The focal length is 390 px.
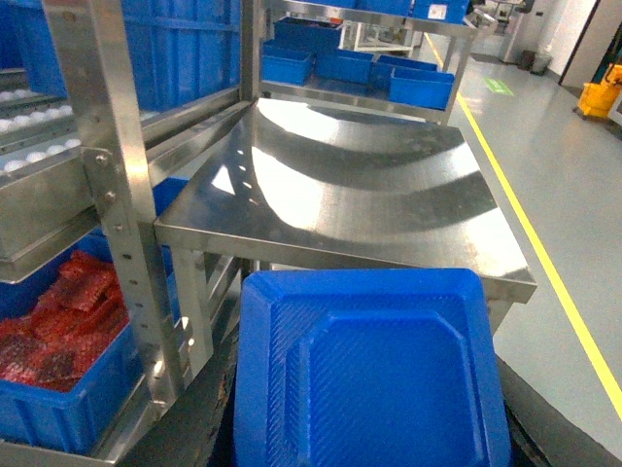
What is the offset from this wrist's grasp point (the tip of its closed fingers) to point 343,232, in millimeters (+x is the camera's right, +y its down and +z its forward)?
(27, -39, 499)

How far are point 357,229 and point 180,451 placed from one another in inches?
21.93

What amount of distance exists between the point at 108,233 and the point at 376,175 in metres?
0.480

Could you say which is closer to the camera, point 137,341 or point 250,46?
point 137,341

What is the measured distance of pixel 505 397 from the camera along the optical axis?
0.069 meters

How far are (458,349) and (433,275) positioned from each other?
1.3 cm

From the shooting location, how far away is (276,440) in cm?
6.4

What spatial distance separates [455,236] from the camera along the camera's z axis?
2.035ft

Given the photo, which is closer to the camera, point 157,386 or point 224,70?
point 157,386

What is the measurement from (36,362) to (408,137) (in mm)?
927

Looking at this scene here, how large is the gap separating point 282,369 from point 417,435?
2.5 cm

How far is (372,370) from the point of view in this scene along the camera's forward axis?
0.065m

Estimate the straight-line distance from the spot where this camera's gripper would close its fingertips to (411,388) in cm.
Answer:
3.5

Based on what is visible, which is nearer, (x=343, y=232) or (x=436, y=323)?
(x=436, y=323)

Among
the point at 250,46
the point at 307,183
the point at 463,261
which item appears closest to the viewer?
the point at 463,261

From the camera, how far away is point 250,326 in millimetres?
70

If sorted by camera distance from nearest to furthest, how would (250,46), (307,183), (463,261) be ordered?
(463,261), (307,183), (250,46)

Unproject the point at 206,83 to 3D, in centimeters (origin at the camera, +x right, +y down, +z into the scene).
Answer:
(-26.8, -37.8, 92.7)

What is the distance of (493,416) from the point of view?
0.067 m

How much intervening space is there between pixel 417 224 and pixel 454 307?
58.9cm

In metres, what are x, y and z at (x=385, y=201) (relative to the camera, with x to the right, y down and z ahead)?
(0.115, -0.072, 0.689)

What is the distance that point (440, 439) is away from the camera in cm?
6.4

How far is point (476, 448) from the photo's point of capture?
0.211 ft

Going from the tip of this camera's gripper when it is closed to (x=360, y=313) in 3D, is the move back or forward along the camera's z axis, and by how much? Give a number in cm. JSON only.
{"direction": "back", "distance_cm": 3.4}

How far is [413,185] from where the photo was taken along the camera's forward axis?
755 millimetres

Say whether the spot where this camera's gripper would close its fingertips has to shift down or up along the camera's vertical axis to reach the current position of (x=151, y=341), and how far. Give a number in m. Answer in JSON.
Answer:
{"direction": "down", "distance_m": 0.146}

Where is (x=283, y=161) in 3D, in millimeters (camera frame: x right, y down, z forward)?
(-72, -160, 777)
